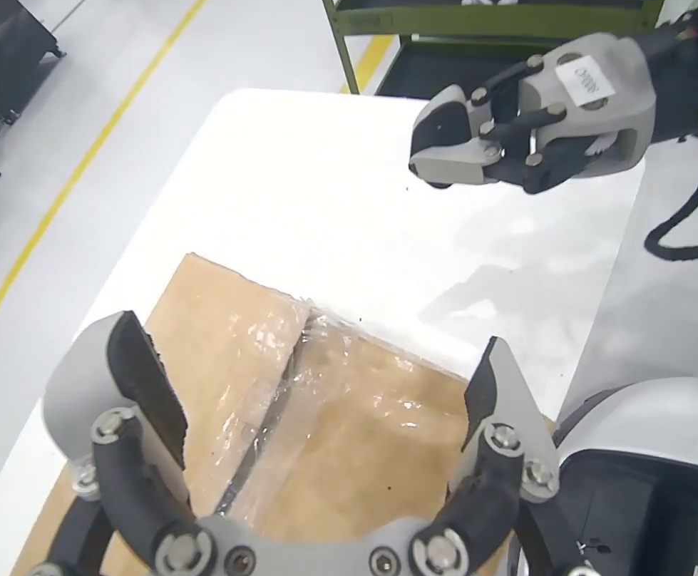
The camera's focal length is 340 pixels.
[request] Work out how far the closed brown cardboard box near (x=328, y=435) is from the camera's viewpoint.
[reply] 0.164 m.
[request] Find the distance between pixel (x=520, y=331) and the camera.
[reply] 0.319 m.
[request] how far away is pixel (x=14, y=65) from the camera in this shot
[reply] 2.353 m.
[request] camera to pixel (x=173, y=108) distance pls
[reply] 1.796 m.
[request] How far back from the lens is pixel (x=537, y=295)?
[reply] 0.328 m.
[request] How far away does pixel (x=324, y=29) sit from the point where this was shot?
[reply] 1.691 m.
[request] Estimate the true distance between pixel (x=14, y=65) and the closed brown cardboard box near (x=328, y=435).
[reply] 3.823 m.
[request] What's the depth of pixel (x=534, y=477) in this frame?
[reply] 0.078 m.
